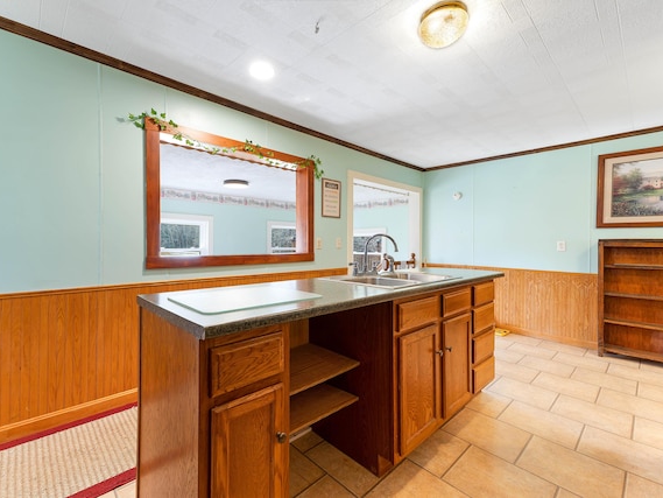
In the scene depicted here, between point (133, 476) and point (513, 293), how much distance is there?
418cm

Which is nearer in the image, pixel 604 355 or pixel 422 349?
pixel 422 349

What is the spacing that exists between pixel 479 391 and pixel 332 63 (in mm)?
2506

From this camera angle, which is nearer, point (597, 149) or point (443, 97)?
point (443, 97)

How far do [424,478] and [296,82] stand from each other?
8.37 ft

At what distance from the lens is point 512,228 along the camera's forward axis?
13.3 feet

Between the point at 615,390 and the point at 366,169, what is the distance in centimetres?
306

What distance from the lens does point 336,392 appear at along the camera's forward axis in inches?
65.8

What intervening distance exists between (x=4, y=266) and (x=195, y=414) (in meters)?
1.63

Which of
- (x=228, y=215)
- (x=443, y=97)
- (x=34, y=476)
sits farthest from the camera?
(x=228, y=215)

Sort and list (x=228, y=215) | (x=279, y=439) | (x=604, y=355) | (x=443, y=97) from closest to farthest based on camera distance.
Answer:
(x=279, y=439)
(x=443, y=97)
(x=604, y=355)
(x=228, y=215)

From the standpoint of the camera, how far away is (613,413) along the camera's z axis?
220cm

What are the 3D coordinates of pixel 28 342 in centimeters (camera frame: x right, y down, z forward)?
(-173, 53, 172)

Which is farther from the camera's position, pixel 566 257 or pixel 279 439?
pixel 566 257

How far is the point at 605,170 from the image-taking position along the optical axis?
11.3ft

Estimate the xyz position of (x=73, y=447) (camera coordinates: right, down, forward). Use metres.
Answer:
(-1.41, 1.08, 1.67)

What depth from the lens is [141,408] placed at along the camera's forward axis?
126 cm

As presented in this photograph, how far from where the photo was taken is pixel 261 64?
6.71 ft

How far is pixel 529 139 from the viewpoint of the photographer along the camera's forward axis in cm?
354

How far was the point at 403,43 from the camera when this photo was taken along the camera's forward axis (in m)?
1.85

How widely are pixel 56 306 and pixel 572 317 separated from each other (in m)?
4.71

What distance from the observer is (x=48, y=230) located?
1772 millimetres

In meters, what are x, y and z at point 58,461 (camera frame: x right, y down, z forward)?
(-1.40, 1.09, 1.56)
